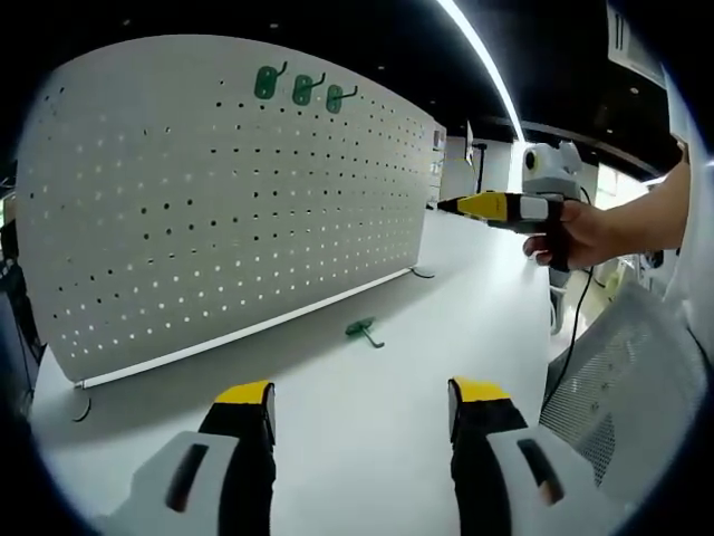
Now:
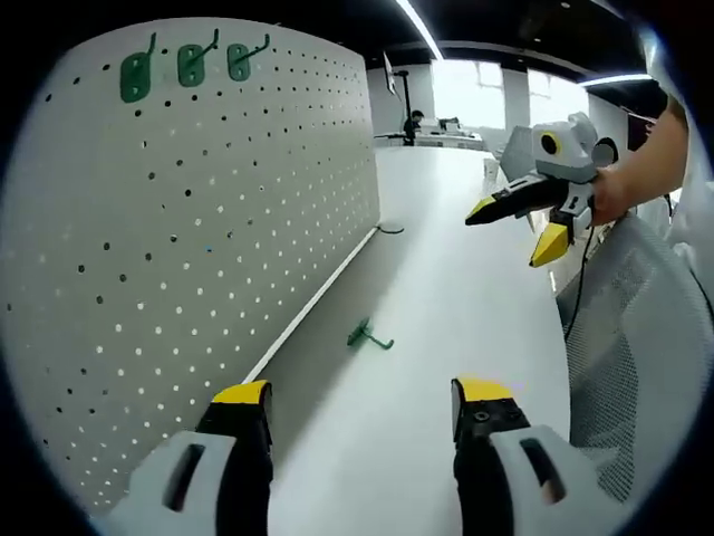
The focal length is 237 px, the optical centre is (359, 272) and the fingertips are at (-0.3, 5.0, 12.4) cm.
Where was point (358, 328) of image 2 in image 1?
[358, 323]
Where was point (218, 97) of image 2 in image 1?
[314, 119]
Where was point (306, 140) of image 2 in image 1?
[369, 172]
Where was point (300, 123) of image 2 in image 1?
[368, 158]
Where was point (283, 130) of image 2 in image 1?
[354, 159]
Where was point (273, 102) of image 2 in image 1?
[352, 135]
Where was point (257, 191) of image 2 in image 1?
[321, 195]
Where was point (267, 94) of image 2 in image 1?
[348, 128]
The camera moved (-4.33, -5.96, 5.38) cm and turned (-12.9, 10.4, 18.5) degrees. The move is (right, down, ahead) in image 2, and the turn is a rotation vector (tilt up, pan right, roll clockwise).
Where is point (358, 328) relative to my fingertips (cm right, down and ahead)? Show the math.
In image 1: (358, 323)
Lens distortion: small
With the camera's turn undone = (358, 323) rotated by (12.9, -10.4, -18.5) degrees = (323, 275)
Shift in y = 275 - 328 = -53 px
Pixels from centre = 275 - 272 = 3 px
Depth = (focal length × move down - pixels from centre × move ahead) / shift = (237 × (-5.96) - 3 × 5.38) / (-53) = (-1412.52 - 16.14) / (-53) = -1428.66 / (-53) = 27.0 cm
Right of the camera = (x - centre x) × depth / focal length = (358 - 359) × 27.0 / 237 = -0.1 cm
Down from the camera = (y - centre y) × depth / focal length = (328 - 272) × 27.0 / 237 = 6.4 cm
From the fingertips = (right, down, depth) - fingertips = (-0.1, 6.4, 27.0) - (-0.3, 5.0, 12.4) = (0.2, 1.4, 14.6) cm
Would closing now pinch that exact spot? no
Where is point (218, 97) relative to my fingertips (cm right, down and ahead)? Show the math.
In image 1: (314, 119)
Lens distortion: too large to triangulate
Depth by eye ≈ 13.1 cm
Right of the camera ≈ -12.0 cm
Down from the camera ≈ -14.8 cm
From the fingertips = (right, down, depth) - fingertips = (-12.0, -14.8, 13.1) - (-0.3, 5.0, 12.4) = (-11.7, -19.8, 0.7) cm
Would closing now pinch that exact spot? no
